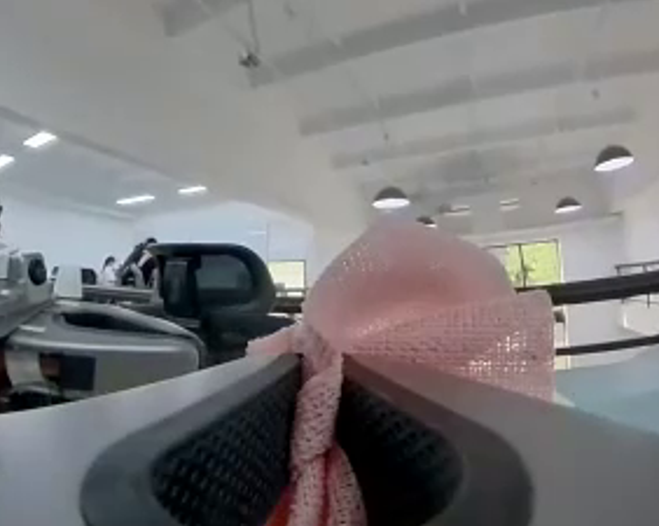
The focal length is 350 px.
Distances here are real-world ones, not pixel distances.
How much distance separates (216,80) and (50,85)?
209.4 centimetres

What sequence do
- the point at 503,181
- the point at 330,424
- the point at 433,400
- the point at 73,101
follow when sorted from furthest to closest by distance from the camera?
1. the point at 503,181
2. the point at 73,101
3. the point at 330,424
4. the point at 433,400

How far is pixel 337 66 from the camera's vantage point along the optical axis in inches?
162.91

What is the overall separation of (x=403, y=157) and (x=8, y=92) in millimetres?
5970

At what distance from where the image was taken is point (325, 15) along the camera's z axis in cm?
322.2

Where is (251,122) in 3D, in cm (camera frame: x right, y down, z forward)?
(-113.0, -198.4, 470.5)

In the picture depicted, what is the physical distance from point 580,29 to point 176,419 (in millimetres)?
5203

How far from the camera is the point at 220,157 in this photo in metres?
4.40

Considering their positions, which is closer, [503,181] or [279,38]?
[279,38]

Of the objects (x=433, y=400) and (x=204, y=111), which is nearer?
(x=433, y=400)

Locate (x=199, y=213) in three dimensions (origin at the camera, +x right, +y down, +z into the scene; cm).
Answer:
(-234.9, -82.9, 612.6)

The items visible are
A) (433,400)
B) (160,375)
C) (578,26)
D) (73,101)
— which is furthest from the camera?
(578,26)

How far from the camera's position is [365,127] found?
5.54 m

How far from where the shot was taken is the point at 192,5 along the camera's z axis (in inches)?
109.38

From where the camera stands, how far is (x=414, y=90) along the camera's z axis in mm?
4769

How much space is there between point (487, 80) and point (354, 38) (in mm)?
2168

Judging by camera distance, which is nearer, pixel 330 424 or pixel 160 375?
pixel 330 424

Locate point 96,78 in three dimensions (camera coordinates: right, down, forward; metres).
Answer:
(-2.191, -1.626, 2.590)

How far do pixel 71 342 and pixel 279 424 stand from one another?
15.1 cm

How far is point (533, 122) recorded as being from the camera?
517.3cm

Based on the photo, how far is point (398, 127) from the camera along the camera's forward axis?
556.6 centimetres

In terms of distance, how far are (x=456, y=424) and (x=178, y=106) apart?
427.4cm

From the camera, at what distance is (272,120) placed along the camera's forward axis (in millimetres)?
5064
